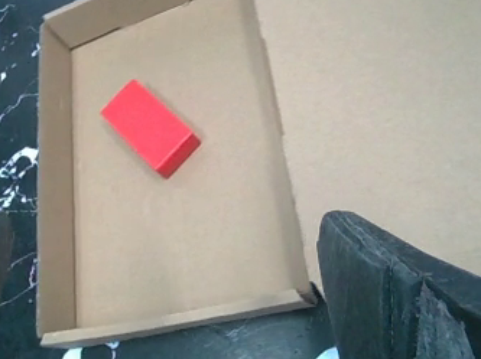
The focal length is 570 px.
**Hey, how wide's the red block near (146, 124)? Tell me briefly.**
Roughly 1.1 inches.

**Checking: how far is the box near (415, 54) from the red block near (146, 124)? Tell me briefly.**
The distance is about 5.6 inches.

